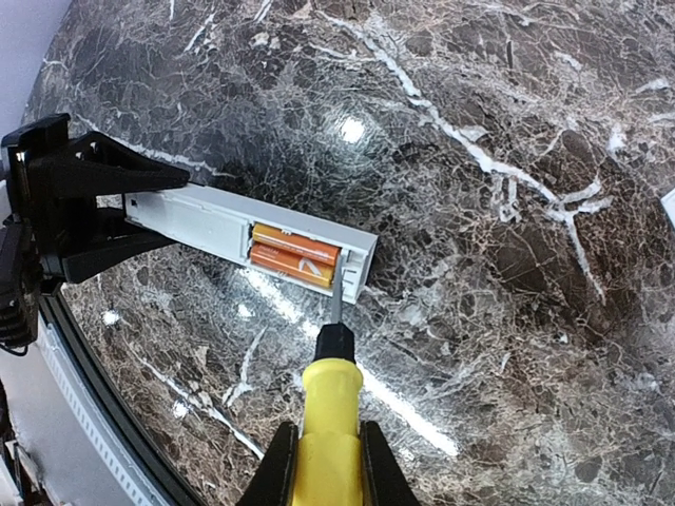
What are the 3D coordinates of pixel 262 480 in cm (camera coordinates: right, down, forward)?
(-1.4, 4.7, 6.4)

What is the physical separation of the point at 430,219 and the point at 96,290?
31.0 centimetres

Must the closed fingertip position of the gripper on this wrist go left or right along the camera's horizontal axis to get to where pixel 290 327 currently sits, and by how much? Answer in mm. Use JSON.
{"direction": "left", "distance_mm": 22}

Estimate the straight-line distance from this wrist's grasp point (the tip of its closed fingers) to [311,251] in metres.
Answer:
0.090

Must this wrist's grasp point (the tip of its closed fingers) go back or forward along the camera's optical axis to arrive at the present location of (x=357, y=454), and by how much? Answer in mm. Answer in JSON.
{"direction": "back", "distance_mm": 18}

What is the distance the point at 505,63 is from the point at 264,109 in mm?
145

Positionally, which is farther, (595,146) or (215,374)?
(215,374)

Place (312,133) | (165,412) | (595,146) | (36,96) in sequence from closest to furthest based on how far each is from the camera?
(595,146), (312,133), (165,412), (36,96)

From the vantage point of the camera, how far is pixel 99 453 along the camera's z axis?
0.324m

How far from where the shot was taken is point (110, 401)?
0.302 meters

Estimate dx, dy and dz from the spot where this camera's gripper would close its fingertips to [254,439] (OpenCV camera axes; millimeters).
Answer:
(-50, 75, 129)

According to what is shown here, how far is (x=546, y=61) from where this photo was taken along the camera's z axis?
5.61 inches

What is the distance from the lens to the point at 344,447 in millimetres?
77

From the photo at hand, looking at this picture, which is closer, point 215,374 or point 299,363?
point 299,363

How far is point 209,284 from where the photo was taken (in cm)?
23.4

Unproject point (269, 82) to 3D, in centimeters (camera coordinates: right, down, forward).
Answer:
(-3.7, -10.9, 21.2)

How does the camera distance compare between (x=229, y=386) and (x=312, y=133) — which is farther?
(x=229, y=386)

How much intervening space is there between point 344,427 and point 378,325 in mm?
103

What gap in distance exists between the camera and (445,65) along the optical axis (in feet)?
0.543

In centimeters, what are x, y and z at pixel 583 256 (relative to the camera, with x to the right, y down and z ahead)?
(12.0, 0.1, 14.0)

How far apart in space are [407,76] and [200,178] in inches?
5.94

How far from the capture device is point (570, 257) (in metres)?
0.143

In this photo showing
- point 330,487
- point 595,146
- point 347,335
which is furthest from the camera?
point 595,146

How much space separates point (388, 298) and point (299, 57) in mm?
155

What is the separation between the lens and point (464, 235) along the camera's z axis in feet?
0.543

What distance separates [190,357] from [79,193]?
14.3 cm

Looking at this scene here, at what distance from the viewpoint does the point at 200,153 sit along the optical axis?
0.237 m
